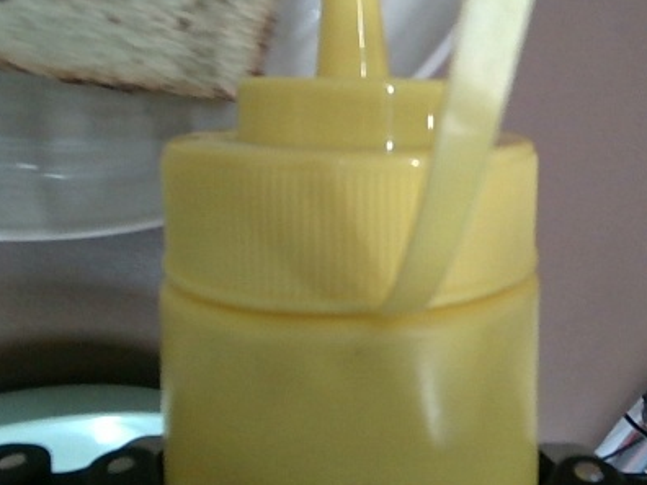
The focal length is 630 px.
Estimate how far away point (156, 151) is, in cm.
17.1
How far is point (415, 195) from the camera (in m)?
0.079
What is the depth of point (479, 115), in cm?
7.6
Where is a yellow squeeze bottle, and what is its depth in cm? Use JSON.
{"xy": [340, 428], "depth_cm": 8.1}
